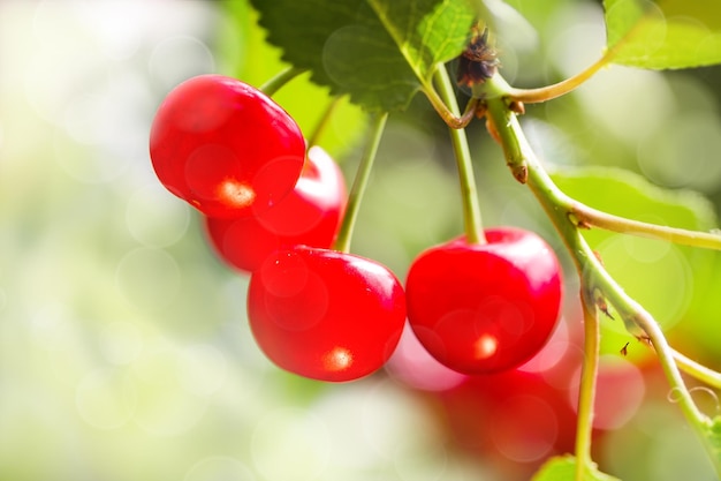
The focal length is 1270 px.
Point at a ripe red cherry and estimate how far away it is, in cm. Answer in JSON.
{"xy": [325, 313], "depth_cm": 16.2}
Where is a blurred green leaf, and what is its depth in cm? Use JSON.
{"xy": [645, 257], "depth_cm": 23.6}
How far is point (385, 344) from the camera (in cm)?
16.4
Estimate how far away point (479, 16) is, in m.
0.147
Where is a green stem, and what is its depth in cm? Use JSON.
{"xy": [591, 262], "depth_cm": 15.5}
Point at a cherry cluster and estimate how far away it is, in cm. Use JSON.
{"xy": [329, 283], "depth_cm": 16.2}
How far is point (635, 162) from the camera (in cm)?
29.2
